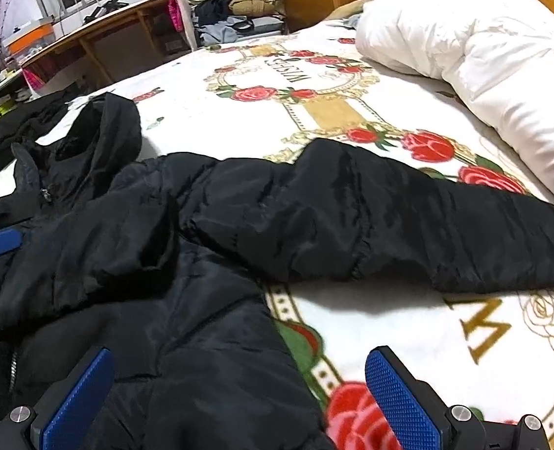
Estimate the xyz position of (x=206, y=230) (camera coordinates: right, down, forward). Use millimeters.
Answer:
(-56, 4, 240)

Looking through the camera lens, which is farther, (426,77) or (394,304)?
(426,77)

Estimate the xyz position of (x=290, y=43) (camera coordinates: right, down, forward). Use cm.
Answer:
(6.7, -65.4, 94.2)

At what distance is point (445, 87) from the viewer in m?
0.544

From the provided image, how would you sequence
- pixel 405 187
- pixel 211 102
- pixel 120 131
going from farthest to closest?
pixel 211 102
pixel 120 131
pixel 405 187

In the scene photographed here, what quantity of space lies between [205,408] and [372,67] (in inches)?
30.49

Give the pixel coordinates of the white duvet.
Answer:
(499, 58)

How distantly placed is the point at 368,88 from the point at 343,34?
2.078 ft

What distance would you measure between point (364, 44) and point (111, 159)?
24.84 inches

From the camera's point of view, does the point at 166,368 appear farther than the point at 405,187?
No

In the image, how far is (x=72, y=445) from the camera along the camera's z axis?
5.4 cm

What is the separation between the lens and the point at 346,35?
97.5 centimetres

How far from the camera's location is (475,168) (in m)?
0.347

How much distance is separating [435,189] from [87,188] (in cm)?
39.6

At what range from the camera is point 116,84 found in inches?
38.38

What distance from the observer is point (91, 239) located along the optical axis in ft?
0.717

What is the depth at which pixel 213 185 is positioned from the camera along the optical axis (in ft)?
0.931

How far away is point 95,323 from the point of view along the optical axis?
0.630 ft
